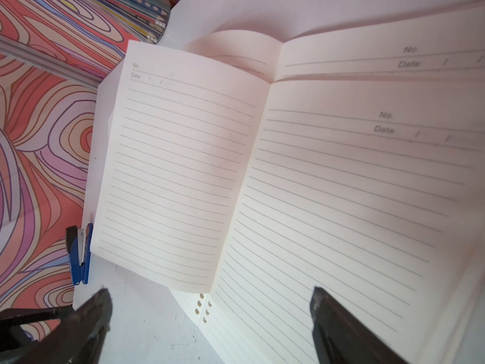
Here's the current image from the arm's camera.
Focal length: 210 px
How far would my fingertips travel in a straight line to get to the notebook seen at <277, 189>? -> ~11.4 centimeters
